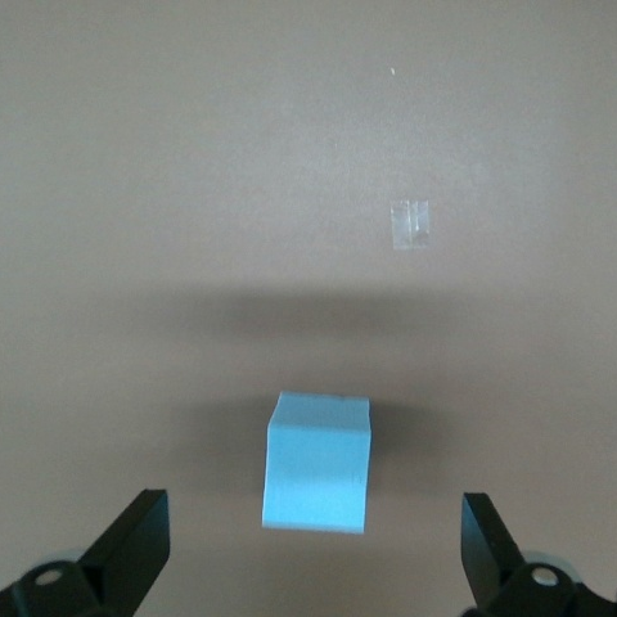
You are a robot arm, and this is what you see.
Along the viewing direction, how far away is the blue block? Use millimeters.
274 mm
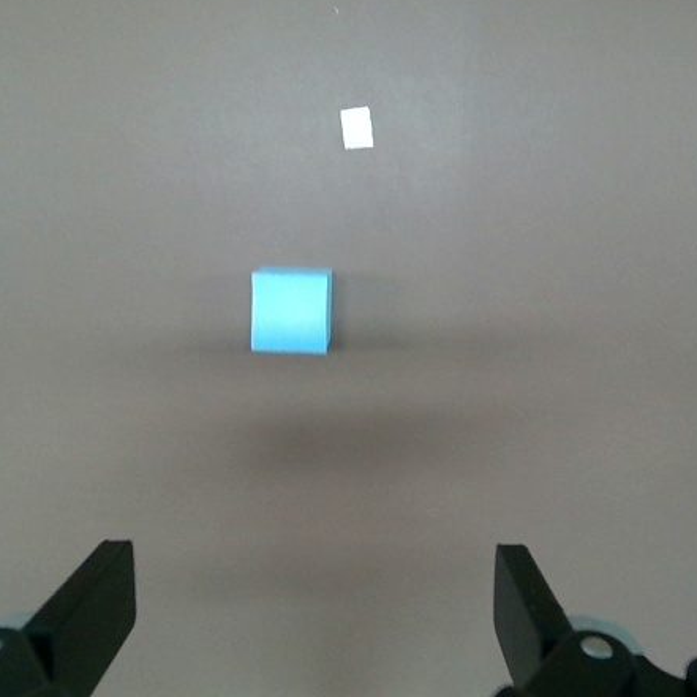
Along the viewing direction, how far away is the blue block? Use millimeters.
471 mm
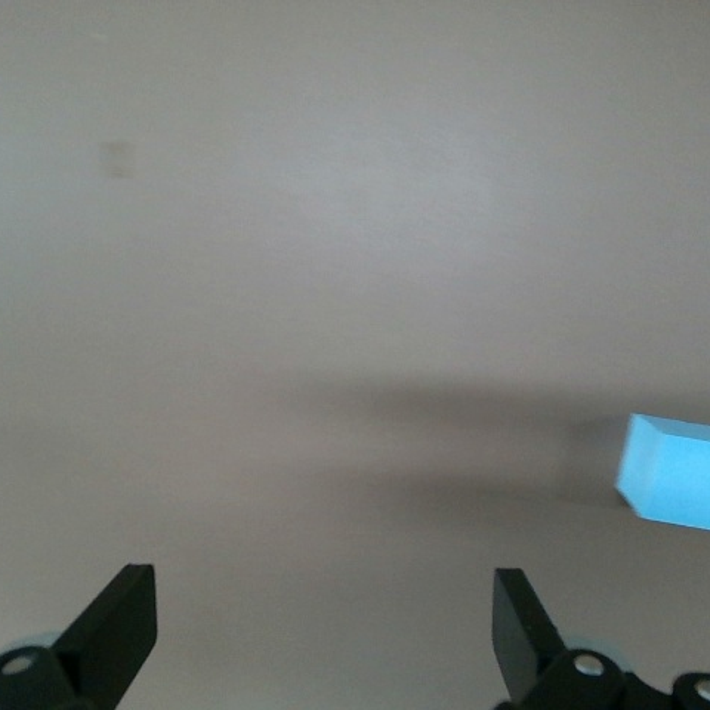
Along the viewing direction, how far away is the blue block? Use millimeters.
367 mm
